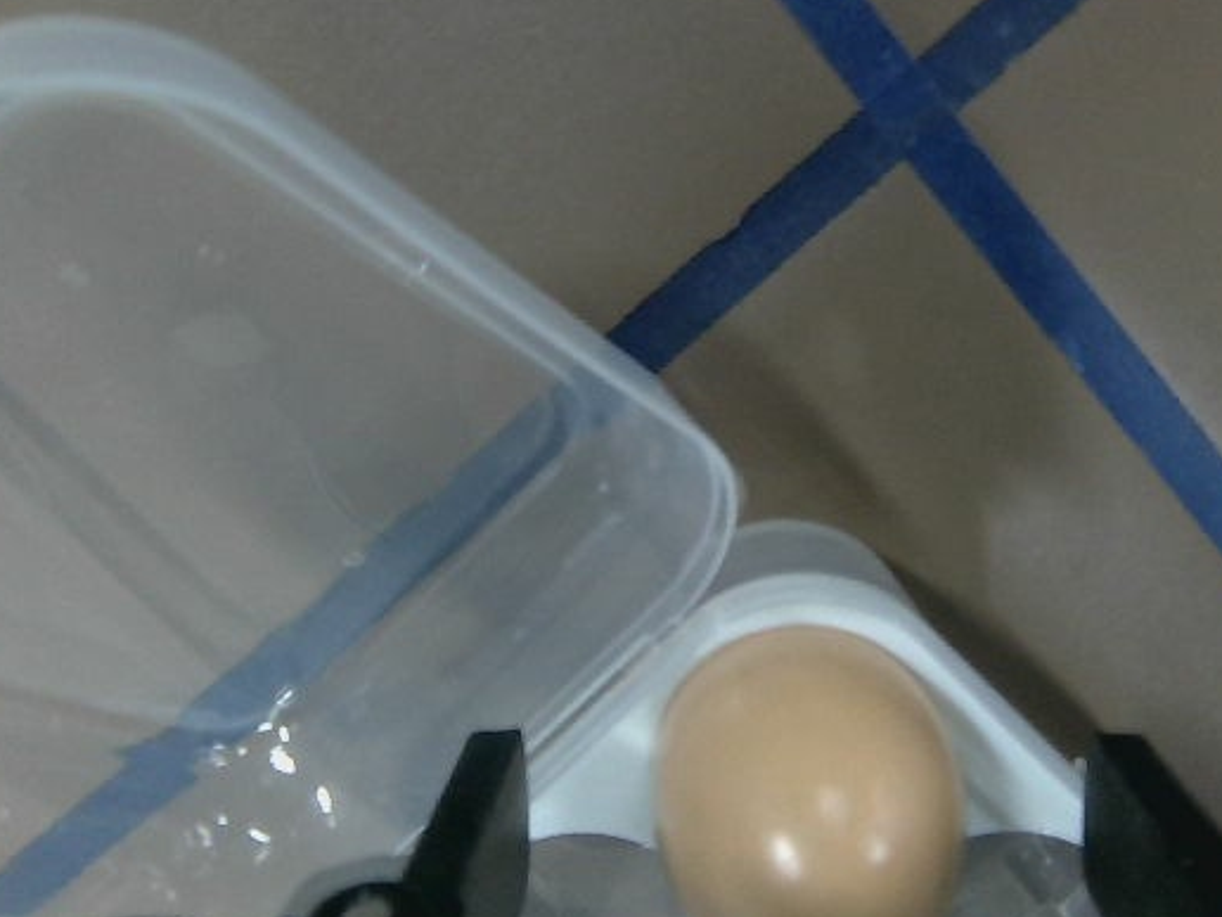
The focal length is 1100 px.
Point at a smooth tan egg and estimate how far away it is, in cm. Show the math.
Location: (806, 768)
Edges: (659, 806), (960, 806)
Apparent size = 960 - 659 = 301 px
Real size ≈ 3.8 cm
Distance = focal length · real size / apparent size = 1100 · 3.8 / 301 = 13.9 cm
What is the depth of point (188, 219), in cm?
16.6
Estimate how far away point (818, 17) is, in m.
0.164
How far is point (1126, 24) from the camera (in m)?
0.165
